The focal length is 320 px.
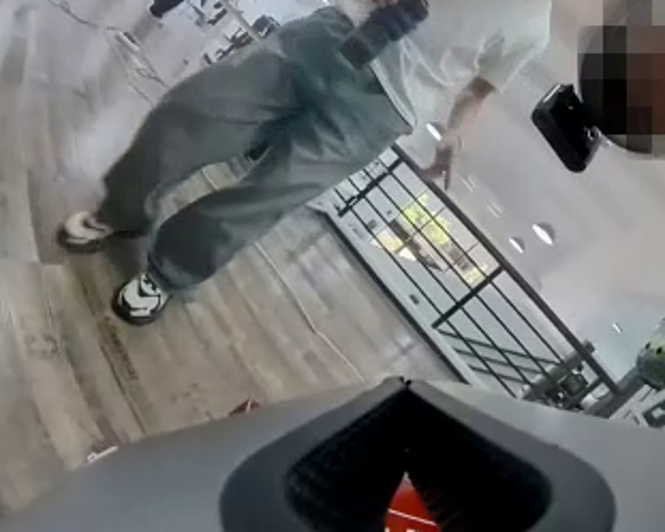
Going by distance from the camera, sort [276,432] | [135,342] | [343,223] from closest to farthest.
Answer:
[276,432] < [135,342] < [343,223]

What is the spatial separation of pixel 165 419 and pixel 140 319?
26.5cm

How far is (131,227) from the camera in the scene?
948mm

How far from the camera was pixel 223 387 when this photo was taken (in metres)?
0.901

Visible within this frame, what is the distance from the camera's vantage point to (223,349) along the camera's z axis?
1010 millimetres

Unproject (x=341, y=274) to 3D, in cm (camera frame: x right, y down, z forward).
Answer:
(6.0, 6.4, 239.4)

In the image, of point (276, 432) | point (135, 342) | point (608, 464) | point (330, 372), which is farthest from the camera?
point (330, 372)

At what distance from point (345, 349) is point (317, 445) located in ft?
5.239

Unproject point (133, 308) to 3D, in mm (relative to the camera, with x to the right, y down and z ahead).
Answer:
(-513, 116, 809)

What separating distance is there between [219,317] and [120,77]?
1555 mm

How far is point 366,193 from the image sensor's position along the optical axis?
10.368ft

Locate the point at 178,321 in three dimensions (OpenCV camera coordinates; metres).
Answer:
(-0.451, 0.166, 0.944)

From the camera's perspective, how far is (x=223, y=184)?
184.4 cm

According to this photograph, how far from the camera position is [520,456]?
0.194 feet

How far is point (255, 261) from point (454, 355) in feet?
6.974

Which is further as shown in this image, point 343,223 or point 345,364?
point 343,223

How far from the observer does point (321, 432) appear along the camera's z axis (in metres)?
0.079

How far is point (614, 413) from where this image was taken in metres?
2.021

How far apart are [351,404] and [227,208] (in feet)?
2.552

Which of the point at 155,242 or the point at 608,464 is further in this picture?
the point at 155,242

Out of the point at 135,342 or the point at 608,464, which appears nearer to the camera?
the point at 608,464

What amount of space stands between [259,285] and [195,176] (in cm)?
69.1

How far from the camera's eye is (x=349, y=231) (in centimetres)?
314.6
